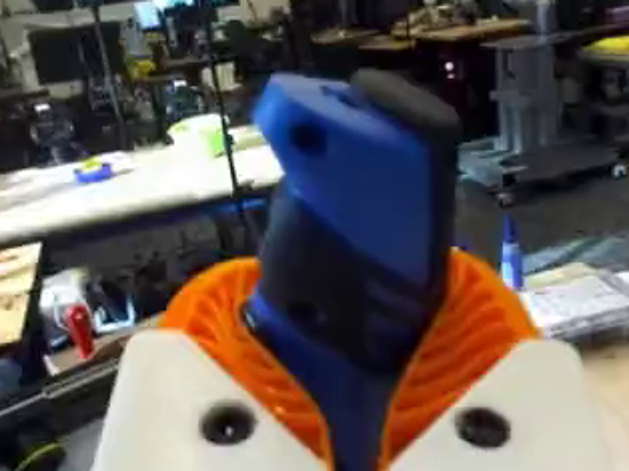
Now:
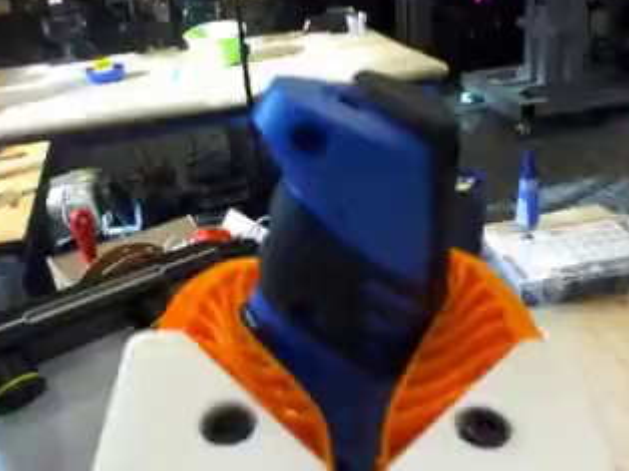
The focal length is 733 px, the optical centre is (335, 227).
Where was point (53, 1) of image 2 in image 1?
[39, 107]
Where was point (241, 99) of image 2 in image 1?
[227, 188]
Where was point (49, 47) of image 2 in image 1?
[36, 152]
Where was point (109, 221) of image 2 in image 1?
[101, 318]
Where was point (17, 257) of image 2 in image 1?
[11, 360]
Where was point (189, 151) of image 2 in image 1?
[178, 243]
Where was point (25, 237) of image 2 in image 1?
[20, 337]
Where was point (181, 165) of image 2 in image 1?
[171, 257]
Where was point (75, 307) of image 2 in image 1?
[85, 384]
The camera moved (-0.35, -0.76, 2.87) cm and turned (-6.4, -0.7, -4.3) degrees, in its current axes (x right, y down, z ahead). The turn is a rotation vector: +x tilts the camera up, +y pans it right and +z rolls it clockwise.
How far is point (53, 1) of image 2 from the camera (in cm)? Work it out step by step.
In image 1: (39, 107)
Lens distortion: small
Corrected for the turn = (39, 107) rotated by (6.4, 0.7, 4.3) degrees = (55, 0)
Parallax in x = 55 - 53 = 2 px, too small to triangulate
Depth ≈ 267.5 cm
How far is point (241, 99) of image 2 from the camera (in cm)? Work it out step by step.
In image 1: (227, 188)
Lens distortion: small
Corrected for the turn = (227, 188) rotated by (6.4, 0.7, 4.3) degrees = (241, 97)
Parallax in y = 97 - 99 = -2 px, too small to triangulate
Depth ≈ 219.8 cm
